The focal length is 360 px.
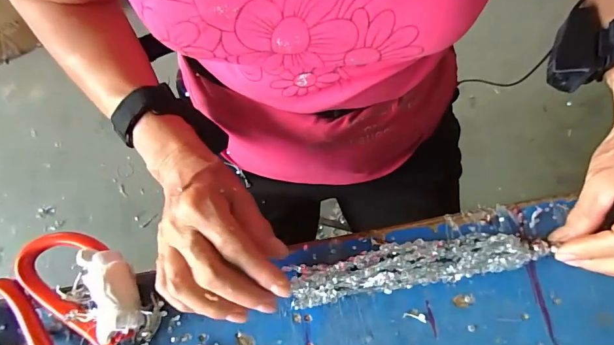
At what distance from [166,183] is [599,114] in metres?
1.292

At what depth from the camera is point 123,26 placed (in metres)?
0.374

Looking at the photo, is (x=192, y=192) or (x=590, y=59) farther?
(x=590, y=59)

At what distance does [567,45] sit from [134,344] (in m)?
0.421

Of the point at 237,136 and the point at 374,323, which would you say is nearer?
the point at 374,323

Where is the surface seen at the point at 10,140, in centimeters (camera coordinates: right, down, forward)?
(-88.1, -9.2, 115.8)

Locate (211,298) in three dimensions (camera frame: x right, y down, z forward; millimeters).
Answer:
(-61, 82, 237)

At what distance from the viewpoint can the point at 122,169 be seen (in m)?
1.089

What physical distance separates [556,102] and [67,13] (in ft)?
4.051

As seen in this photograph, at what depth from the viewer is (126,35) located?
36.9cm

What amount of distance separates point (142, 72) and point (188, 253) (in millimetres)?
200

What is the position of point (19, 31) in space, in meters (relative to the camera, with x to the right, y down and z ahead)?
(-0.865, -0.425, 1.185)

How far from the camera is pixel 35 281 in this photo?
0.281m

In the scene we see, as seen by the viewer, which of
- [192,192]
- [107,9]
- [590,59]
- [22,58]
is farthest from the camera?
[22,58]

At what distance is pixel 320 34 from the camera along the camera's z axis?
0.236 metres

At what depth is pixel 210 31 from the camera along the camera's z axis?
0.795ft

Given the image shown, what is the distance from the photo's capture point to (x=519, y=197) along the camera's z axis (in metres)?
0.987

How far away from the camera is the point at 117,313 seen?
0.251 m

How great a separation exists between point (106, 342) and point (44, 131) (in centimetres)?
115.6

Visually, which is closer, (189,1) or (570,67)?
(189,1)

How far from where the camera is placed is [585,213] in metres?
0.254

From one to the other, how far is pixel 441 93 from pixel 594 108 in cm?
99.6

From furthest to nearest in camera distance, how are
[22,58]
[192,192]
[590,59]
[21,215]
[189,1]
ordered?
1. [22,58]
2. [21,215]
3. [590,59]
4. [192,192]
5. [189,1]
